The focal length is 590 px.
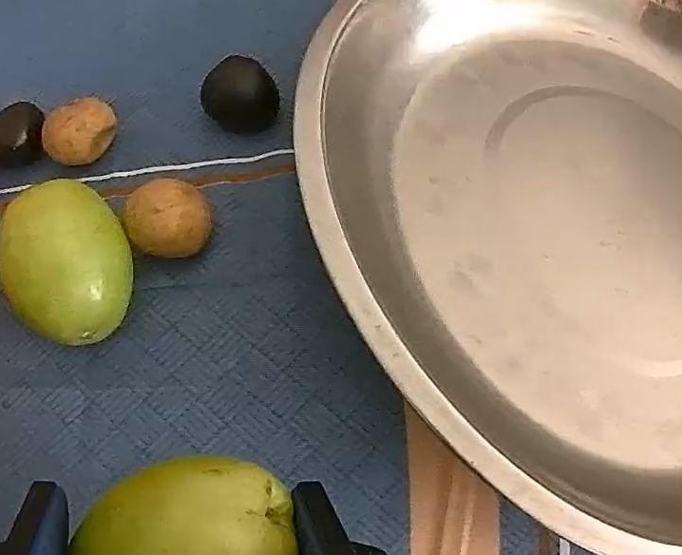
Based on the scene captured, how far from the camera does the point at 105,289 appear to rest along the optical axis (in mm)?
147

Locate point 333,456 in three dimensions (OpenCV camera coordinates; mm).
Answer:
(-1, 48, 152)

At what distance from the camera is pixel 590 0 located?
0.22 meters

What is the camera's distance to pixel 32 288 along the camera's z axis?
0.461 ft

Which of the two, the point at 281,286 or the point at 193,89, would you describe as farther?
the point at 193,89

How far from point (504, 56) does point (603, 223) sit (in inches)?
3.04

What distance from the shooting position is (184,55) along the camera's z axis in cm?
21.4

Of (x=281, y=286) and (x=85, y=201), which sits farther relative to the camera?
(x=281, y=286)

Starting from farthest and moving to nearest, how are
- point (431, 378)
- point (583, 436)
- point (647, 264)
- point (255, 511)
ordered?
point (647, 264), point (583, 436), point (431, 378), point (255, 511)

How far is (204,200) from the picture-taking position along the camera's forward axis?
0.553 feet

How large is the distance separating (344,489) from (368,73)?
0.13 m

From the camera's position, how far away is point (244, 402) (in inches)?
6.20

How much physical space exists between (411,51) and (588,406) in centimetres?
13.4

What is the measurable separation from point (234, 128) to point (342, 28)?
0.05 metres

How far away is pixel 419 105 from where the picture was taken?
0.20 meters

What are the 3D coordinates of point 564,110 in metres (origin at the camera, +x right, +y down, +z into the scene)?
(0.090, -0.065, 0.211)

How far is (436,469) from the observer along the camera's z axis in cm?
15.2

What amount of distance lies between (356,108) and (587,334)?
0.10m

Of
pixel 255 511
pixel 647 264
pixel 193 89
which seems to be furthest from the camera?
pixel 193 89

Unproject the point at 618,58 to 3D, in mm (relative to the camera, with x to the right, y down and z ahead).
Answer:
(127, -95, 223)

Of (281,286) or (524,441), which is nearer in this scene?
(524,441)

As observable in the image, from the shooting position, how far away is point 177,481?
0.312 ft

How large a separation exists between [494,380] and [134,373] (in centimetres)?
10.5
